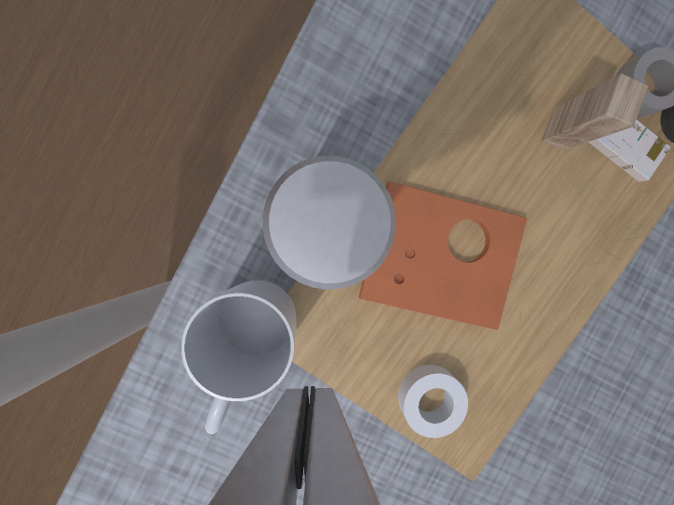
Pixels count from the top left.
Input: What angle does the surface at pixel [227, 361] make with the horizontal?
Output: Approx. 88 deg
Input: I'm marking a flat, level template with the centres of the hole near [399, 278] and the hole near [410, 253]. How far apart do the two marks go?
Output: Approx. 2.4 centimeters
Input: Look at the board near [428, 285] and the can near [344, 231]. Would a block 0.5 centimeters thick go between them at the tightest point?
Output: Yes
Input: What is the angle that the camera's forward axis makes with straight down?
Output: Approx. 6 deg
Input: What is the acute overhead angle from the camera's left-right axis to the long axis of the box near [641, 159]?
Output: Approx. 34 deg
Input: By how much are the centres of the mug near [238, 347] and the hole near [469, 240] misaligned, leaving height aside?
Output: Approx. 20.1 centimeters
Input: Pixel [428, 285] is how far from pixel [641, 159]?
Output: Approx. 23.0 centimeters
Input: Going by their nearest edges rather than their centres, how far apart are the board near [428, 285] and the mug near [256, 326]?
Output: Approx. 5.7 centimeters
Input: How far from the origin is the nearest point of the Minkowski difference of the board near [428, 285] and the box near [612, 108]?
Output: Approx. 7.3 centimeters
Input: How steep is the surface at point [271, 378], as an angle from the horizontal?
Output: Approx. 89 deg
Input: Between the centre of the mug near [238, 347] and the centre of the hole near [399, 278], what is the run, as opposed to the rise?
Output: Approx. 13.0 centimeters
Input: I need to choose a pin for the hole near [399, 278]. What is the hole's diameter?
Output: Approx. 1.0 centimeters
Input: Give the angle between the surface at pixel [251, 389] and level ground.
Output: Approx. 90 deg
